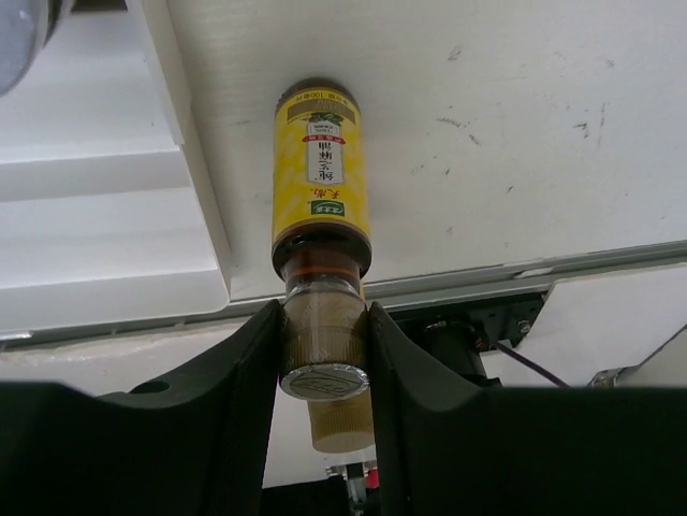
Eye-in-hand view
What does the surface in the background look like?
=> White with dark scuff marks
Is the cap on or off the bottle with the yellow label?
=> The cap is on
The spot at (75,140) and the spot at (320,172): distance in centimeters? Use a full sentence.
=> The spot at (75,140) and the spot at (320,172) are 13.8 centimetres apart.
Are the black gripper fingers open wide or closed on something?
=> Closed on something
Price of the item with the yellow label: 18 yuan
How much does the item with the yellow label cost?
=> It costs 18 yuan.
